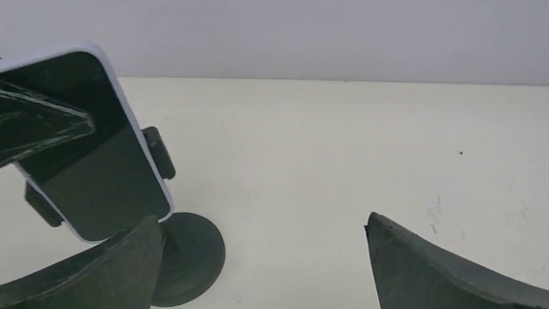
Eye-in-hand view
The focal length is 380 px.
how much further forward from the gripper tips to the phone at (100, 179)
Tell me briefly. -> Something like 84 mm.
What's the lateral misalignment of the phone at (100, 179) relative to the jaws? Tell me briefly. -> 115 mm to the left, roughly.
